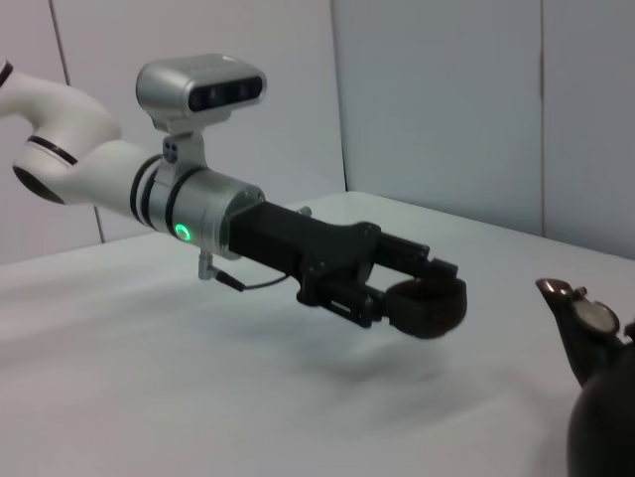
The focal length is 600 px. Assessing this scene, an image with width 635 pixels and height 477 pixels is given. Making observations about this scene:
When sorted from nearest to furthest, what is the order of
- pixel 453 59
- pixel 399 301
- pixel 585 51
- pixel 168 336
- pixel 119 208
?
pixel 399 301 < pixel 119 208 < pixel 168 336 < pixel 585 51 < pixel 453 59

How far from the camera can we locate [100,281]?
2.254 feet

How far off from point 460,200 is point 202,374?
475 millimetres

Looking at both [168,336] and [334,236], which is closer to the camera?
[334,236]

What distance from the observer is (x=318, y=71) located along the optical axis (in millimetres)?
950

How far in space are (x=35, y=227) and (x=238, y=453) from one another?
577 mm

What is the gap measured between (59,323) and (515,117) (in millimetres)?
537

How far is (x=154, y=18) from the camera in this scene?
811 mm

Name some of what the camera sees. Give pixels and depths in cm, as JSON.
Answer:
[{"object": "teacup", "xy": [427, 303], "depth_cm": 36.5}]

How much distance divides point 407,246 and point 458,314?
5.7cm

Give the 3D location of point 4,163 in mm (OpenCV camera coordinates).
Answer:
(-407, -97, 773)

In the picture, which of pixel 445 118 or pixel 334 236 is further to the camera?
pixel 445 118

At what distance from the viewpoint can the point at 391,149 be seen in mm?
907

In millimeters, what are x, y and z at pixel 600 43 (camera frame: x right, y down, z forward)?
(267, -190, 586)

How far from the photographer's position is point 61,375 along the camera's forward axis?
47.6 centimetres

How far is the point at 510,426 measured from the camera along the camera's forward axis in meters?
0.360

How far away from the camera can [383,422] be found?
14.72 inches

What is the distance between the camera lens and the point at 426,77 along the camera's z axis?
2.639ft
